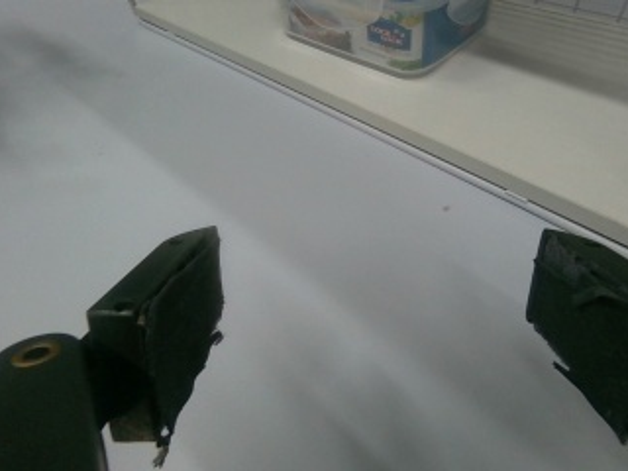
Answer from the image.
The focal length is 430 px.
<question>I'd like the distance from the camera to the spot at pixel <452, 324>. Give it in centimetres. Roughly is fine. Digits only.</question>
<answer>15</answer>
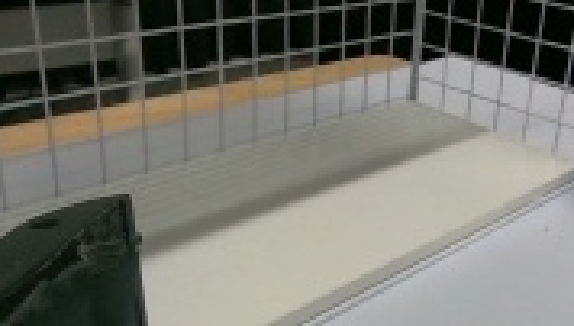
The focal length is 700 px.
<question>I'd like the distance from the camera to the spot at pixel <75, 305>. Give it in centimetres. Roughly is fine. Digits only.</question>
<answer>8</answer>
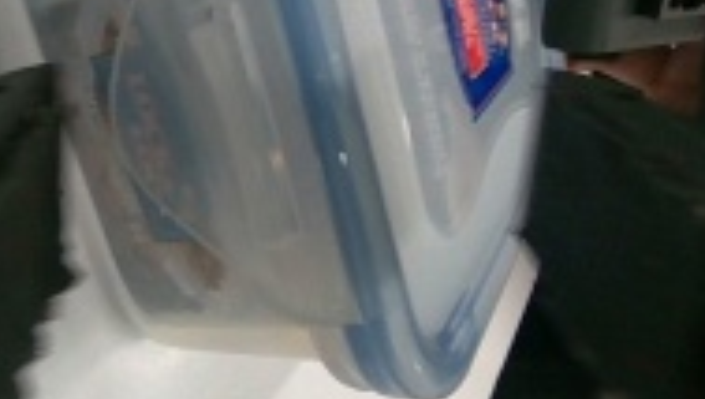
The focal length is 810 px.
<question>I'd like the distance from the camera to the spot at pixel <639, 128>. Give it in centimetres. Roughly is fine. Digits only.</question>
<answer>9</answer>
